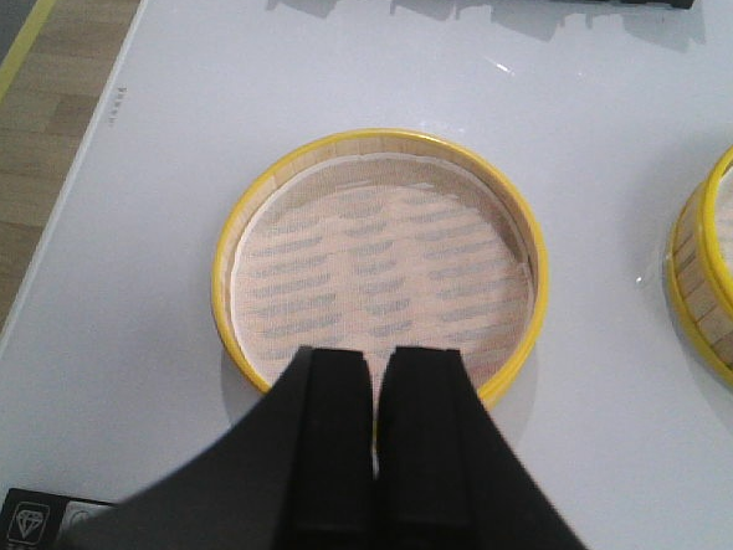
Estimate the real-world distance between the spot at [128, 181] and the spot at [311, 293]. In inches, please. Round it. 7 in
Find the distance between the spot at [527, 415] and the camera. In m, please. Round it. 0.41 m
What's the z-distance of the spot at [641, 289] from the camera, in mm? 444 mm
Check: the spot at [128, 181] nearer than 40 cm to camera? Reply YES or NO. NO
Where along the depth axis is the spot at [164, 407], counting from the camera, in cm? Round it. 43 cm
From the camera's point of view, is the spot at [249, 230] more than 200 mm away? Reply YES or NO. YES
